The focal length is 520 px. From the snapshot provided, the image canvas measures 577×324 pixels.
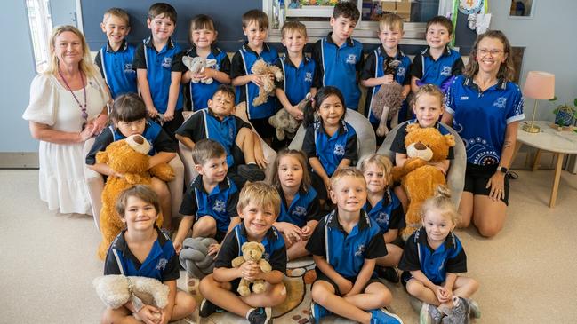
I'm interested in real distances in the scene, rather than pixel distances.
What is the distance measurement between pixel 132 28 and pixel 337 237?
233 centimetres

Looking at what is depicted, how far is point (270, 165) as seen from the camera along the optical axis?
321 centimetres

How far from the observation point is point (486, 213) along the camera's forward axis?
3201 mm

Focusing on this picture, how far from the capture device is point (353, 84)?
370 centimetres

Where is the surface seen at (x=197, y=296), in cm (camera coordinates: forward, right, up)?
(254, -44, -66)

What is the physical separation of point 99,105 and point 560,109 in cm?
331

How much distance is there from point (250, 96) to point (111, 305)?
1.91m

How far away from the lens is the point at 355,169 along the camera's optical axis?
8.02 ft

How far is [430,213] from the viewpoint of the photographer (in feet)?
7.86

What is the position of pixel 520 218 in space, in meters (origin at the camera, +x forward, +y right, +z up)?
(3.43, 1.53, -0.38)

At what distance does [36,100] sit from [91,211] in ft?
2.51

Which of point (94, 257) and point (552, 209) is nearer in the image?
point (94, 257)

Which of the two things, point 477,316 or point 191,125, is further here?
point 191,125

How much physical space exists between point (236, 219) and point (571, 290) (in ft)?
5.78

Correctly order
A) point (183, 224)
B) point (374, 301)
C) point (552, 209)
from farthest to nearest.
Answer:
point (552, 209) → point (183, 224) → point (374, 301)

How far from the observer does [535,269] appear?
112 inches

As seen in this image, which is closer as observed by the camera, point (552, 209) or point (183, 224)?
point (183, 224)

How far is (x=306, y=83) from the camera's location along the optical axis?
3633 millimetres

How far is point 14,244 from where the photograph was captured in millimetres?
3004

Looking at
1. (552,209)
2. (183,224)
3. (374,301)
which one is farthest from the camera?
(552,209)

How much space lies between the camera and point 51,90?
3096 millimetres

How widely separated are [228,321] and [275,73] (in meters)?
1.79

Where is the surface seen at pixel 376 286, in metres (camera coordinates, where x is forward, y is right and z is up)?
(2.36, 0.40, -0.57)
